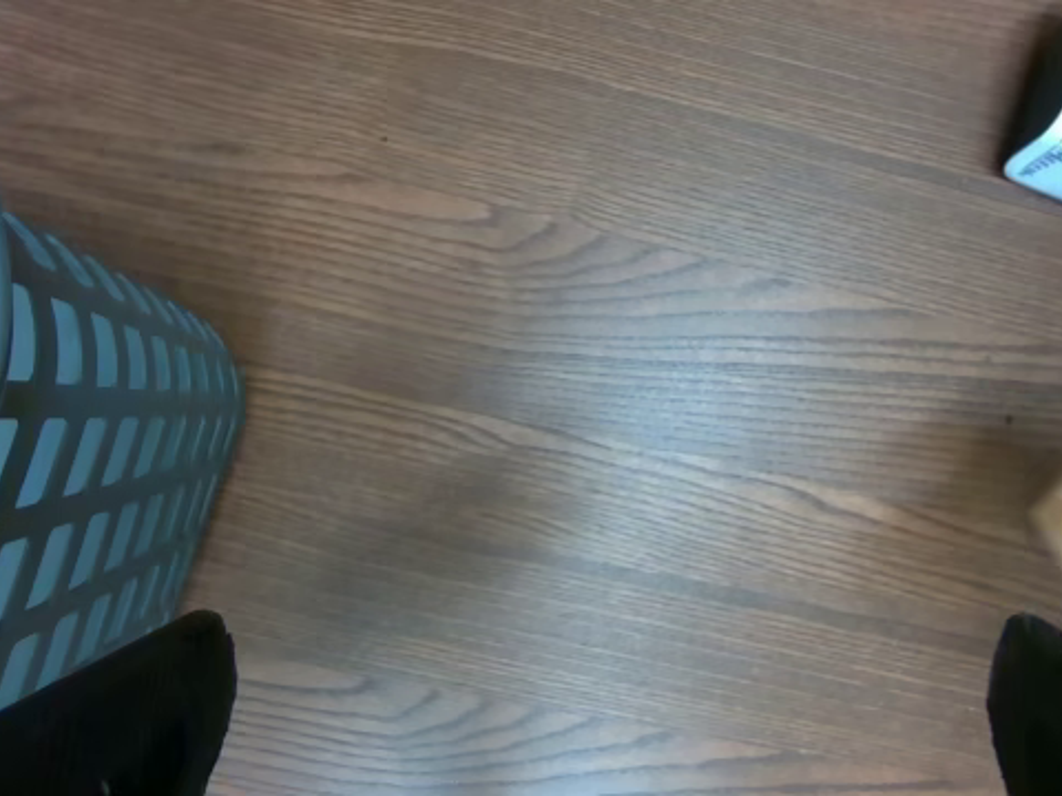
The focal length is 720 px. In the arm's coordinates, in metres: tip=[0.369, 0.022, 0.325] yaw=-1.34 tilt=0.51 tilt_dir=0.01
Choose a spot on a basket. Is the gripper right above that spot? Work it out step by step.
Basket: at (25, 443)
Spot straight below the gripper: (533, 478)
Error right in the picture ≈ -0.144 m
Error up in the picture ≈ 0.025 m
Picture right, in the arm's axes = (cos(yaw), sin(yaw)) = (cos(-1.34), sin(-1.34)) = (0.229, -0.973)
Picture up, in the arm's axes = (-sin(yaw), cos(yaw)) = (0.973, 0.229)
Move = error right × picture right + error up × picture up = -0.144 × (0.229, -0.973) + 0.025 × (0.973, 0.229) = (-0.009, 0.146) m
Target = tip + move = (0.369, 0.022) + (-0.009, 0.146) = (0.360, 0.168) m
Length of the move = √((-0.009)² + 0.146²) = 0.146 m
Lined up (within 0.02 m)? 0.146 ≥ 0.02, so no
